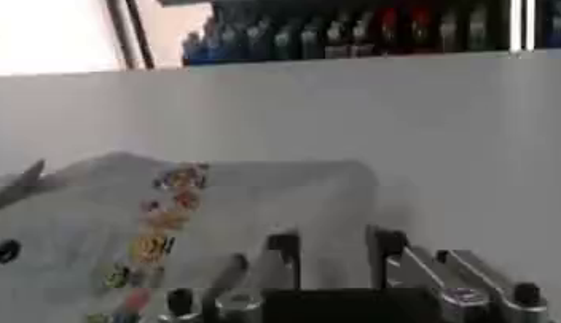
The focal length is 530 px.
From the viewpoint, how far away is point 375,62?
53.4 cm

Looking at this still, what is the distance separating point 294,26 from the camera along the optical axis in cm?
144.9

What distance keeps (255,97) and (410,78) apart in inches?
5.81

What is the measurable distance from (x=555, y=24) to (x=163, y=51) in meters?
1.66

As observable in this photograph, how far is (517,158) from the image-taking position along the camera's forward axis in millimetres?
341

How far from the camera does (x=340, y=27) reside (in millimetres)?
1343

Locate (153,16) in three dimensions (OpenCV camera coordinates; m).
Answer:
(-0.534, -0.616, 2.254)

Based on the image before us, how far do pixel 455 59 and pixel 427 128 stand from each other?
141 millimetres

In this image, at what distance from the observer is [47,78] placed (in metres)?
0.70

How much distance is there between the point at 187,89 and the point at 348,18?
0.94 m

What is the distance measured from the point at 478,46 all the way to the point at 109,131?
96.2 cm

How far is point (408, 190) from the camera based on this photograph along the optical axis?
0.34 m

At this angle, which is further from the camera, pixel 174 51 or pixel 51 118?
pixel 174 51

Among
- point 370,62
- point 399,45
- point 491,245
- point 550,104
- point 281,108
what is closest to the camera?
point 491,245

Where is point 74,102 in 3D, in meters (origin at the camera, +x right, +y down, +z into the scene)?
(-0.226, -0.066, 0.597)

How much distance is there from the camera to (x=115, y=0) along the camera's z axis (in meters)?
2.25

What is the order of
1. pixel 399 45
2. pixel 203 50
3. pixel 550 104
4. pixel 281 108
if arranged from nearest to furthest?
1. pixel 550 104
2. pixel 281 108
3. pixel 399 45
4. pixel 203 50

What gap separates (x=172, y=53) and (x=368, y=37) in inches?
48.51

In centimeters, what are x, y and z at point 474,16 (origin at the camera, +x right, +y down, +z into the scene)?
(47.0, -35.2, 123.1)

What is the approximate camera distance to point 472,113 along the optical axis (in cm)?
40.3

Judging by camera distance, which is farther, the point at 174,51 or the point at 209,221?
the point at 174,51

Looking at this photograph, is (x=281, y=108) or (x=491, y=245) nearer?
(x=491, y=245)

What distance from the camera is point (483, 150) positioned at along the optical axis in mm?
356
